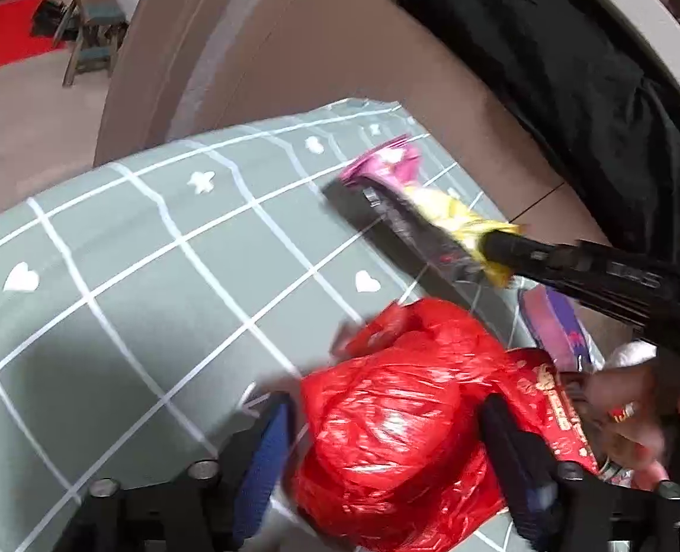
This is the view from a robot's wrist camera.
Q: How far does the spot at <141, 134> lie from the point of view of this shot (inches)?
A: 20.4 in.
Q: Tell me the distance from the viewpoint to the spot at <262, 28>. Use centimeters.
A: 46.0 cm.
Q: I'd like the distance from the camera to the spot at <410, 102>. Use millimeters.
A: 412 mm.
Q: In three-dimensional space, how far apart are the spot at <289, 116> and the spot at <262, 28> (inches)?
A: 13.4 in.
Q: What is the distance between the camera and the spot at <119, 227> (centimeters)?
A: 13.3 cm.
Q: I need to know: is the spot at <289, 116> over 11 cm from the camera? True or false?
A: True.
